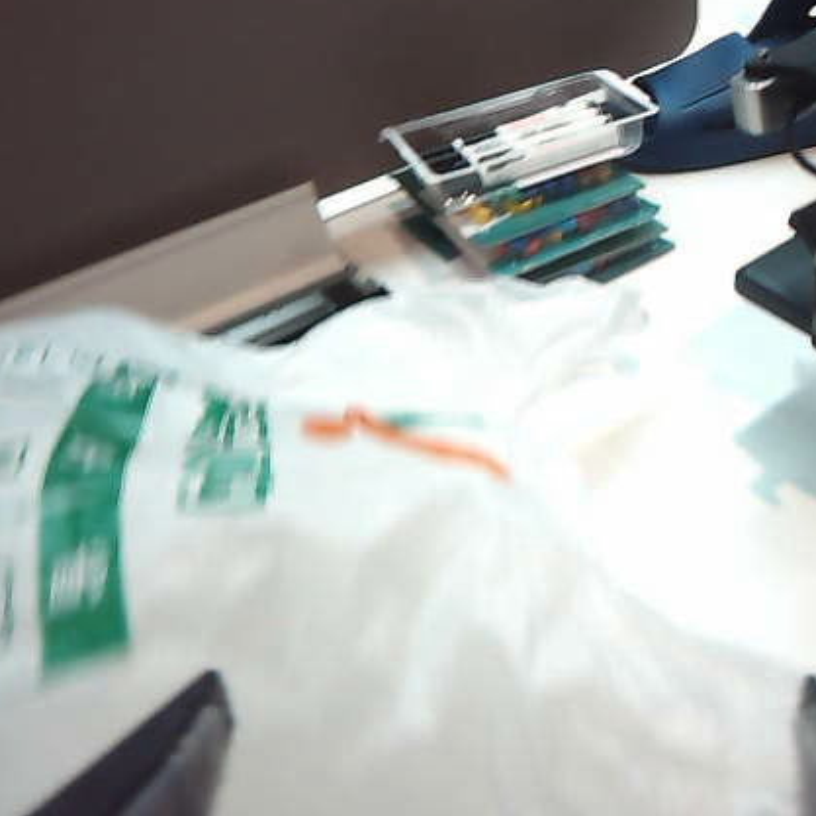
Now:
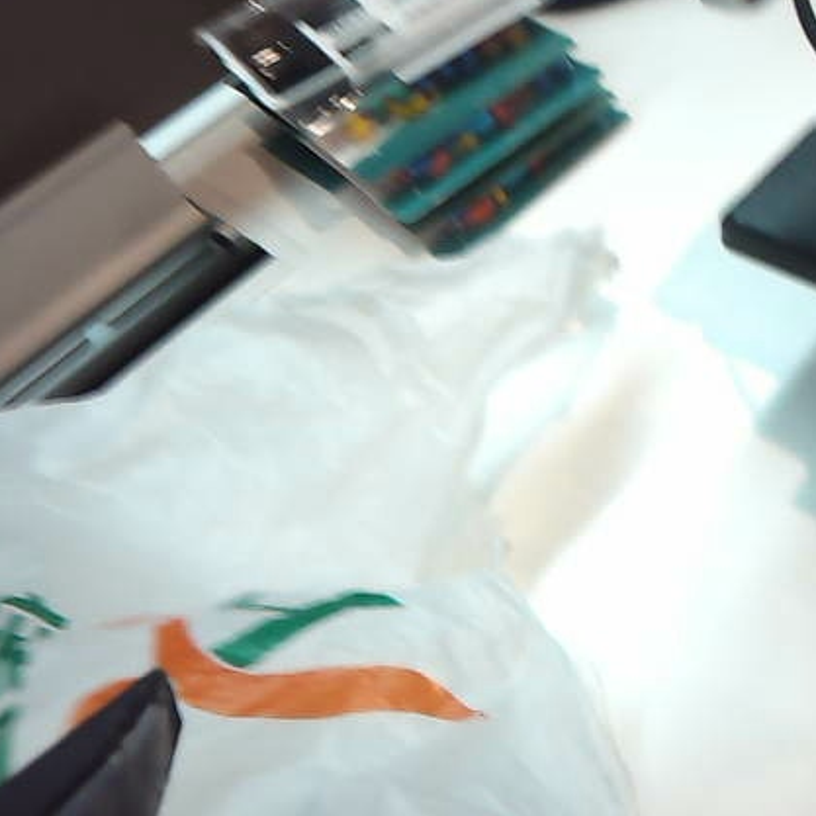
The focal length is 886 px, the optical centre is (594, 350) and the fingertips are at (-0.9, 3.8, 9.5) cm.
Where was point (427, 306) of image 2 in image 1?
[516, 309]
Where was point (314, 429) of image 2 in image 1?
[419, 381]
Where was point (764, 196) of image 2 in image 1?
[766, 262]
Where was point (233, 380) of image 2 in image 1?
[369, 345]
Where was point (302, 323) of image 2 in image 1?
[424, 312]
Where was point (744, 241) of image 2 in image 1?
[748, 290]
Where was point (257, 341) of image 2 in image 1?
[389, 321]
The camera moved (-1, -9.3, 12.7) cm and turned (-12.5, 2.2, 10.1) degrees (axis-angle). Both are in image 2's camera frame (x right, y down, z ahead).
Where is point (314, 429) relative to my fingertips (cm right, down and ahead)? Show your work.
In image 1: (419, 381)
Lens distortion: small
With the camera's turn undone = (419, 381) rotated by (12.5, -2.2, -10.1) degrees = (372, 221)
Shift in y = 221 − 429 = -208 px
Pixels from centre = 221 − 350 = -129 px
Depth = (focal length × move down − pixels from centre × move ahead) ÷ shift = (886 × (-9.3) − (-129) × 12.7) ÷ (-208) = (-8239.8 − (-1638.3)) ÷ (-208) = -6601.5 ÷ (-208) = 31.7 cm
Right of the camera = (x − centre x) × depth ÷ focal length = (314 − 594) × 31.7 ÷ 886 = -10.0 cm
Down from the camera = (y − centre y) × depth ÷ focal length = (429 − 350) × 31.7 ÷ 886 = 2.8 cm
From the fingertips = (right, down, depth) − fingertips = (-10.0, 2.8, 31.7) − (-0.9, 3.8, 9.5) = (-9.1, -1.0, 22.2) cm
If I closed now, would that point be between the fingertips? no
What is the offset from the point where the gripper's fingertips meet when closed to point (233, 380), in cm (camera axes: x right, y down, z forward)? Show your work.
In image 1: (369, 345)
Lens distortion: small
With the camera's turn undone = (369, 345) rotated by (12.5, -2.2, -10.1) degrees = (313, 193)
Shift in y = 193 − 380 = -187 px
Pixels from centre = 193 − 350 = -157 px
Depth = (focal length × move down − pixels from centre × move ahead) ÷ shift = (886 × (-9.3) − (-157) × 12.7) ÷ (-187) = (-8239.8 − (-1993.9)) ÷ (-187) = -6245.9 ÷ (-187) = 33.4 cm
Right of the camera = (x − centre x) × depth ÷ focal length = (233 − 594) × 33.4 ÷ 886 = -13.6 cm
Down from the camera = (y − centre y) × depth ÷ focal length = (380 − 350) × 33.4 ÷ 886 = 1.1 cm
From the fingertips = (right, down, depth) − fingertips = (-13.6, 1.1, 33.4) − (-0.9, 3.8, 9.5) = (-12.7, -2.7, 23.9) cm
If I closed now, would that point be between the fingertips? no
